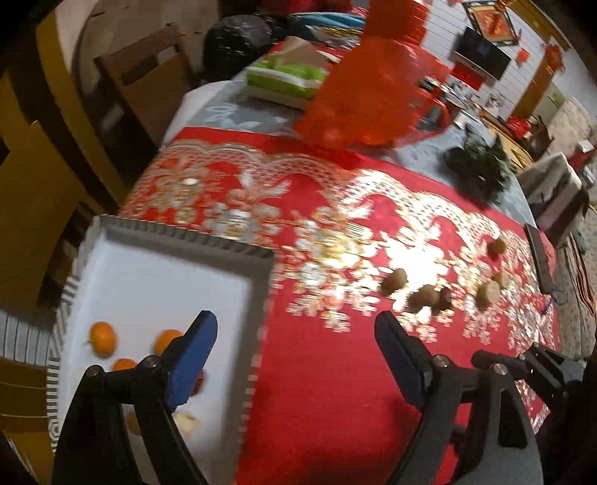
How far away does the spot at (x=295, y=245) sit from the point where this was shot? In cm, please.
Maybe 23.7 cm.
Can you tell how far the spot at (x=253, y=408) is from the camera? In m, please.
Looks like 0.164 m.
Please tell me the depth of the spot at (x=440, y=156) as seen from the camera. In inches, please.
Looks like 14.3 in.
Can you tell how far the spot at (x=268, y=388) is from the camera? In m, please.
The spot at (x=268, y=388) sits about 0.174 m away.
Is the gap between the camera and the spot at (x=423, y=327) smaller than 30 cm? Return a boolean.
true
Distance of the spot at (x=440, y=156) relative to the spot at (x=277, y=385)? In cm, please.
Somewhere around 47.1 cm.
